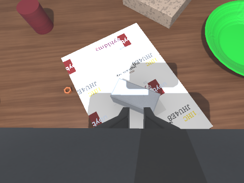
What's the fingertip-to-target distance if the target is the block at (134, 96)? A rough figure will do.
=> 6 cm
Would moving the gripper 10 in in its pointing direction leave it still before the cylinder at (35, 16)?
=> no
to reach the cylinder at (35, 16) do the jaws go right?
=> no
